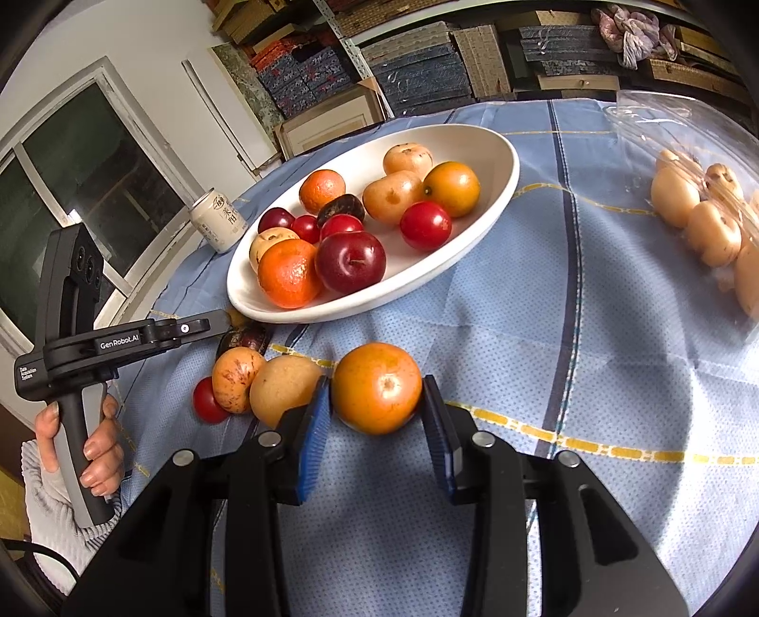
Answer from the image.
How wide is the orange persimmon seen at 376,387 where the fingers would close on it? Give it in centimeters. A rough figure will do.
4
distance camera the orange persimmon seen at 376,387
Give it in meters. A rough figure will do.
0.11
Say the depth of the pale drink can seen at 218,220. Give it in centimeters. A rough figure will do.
36
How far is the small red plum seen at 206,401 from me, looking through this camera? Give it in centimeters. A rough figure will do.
16
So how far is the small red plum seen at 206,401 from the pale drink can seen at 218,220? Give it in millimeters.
294
